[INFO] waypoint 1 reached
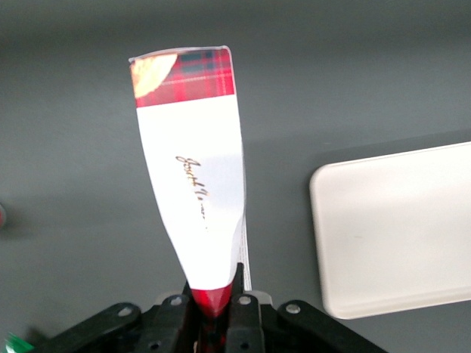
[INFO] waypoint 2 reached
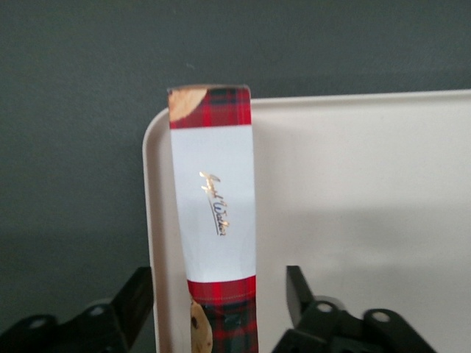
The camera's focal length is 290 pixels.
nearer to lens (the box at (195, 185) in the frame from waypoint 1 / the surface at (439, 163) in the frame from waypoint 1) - the box at (195, 185) in the frame from waypoint 1
